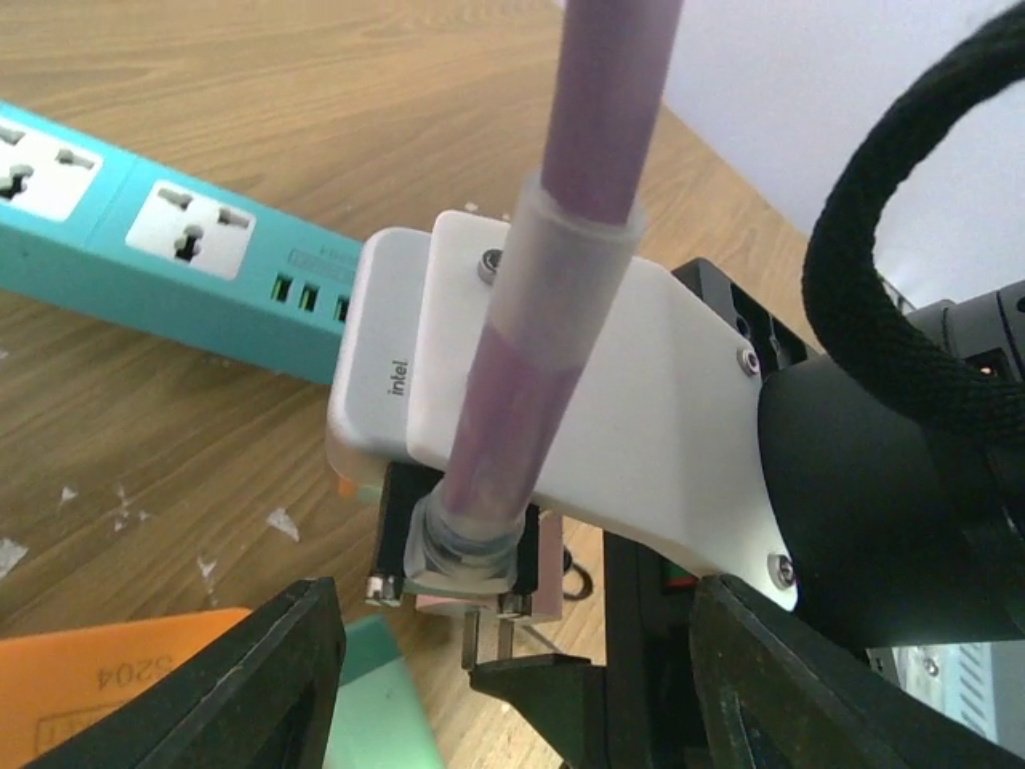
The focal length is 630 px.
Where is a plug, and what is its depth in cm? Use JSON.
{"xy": [186, 228], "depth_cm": 20.9}
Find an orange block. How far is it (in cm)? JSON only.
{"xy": [66, 680], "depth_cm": 13.1}
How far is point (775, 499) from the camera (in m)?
0.11
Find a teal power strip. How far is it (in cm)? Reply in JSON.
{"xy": [112, 236], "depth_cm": 19.3}
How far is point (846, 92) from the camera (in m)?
0.56
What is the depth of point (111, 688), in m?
0.13
